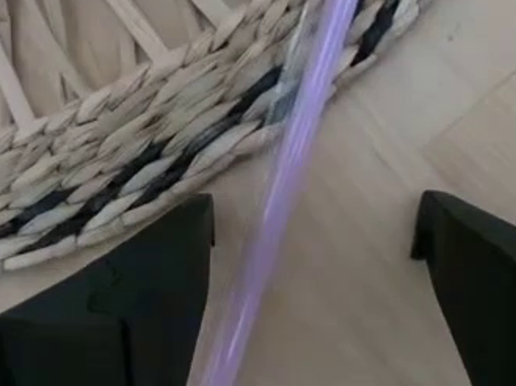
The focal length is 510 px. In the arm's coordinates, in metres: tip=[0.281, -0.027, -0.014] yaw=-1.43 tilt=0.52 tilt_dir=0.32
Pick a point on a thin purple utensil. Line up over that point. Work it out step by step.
Thin purple utensil: pixel (305, 121)
Going straight down, the gripper lands at: (313, 211)
Error right in the picture ≈ -0.002 m
Error up in the picture ≈ 0.020 m
Picture right, in the arm's axes = (cos(yaw), sin(yaw)) = (cos(-1.43), sin(-1.43)) = (0.140, -0.990)
Picture up, in the arm's axes = (-sin(yaw), cos(yaw)) = (0.990, 0.140)
Move = error right * picture right + error up * picture up = -0.002 * (0.140, -0.990) + 0.020 * (0.990, 0.140) = (0.020, 0.005) m
Target = tip + move = (0.281, -0.027) + (0.020, 0.005) = (0.301, -0.022) m
Distance to move = sqrt(0.020^2 + 0.005^2) = 0.021 m
Lined up before moving (within 0.02 m)? 0.021 >= 0.02, so no
